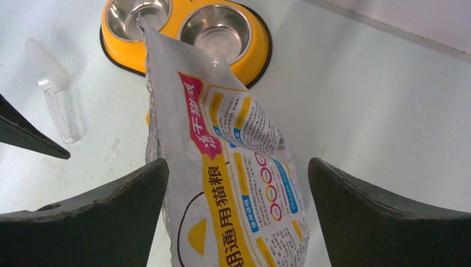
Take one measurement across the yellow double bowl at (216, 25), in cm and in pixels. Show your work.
Physical size ~ 33.8 cm
Edges: (101, 27), (270, 47)
Size in the image = sqrt((270 - 101)**2 + (47 - 27)**2) = 170 px
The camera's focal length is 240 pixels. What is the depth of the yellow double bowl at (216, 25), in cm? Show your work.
Distance from the camera = focal length * physical size / size in the image = 240 * 33.8 / 170 = 47.7 cm
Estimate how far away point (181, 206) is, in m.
0.163
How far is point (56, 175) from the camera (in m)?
0.457
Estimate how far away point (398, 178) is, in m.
0.397
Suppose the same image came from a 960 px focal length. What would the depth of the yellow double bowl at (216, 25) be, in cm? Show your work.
Distance from the camera = focal length * physical size / size in the image = 960 * 33.8 / 170 = 190.9 cm
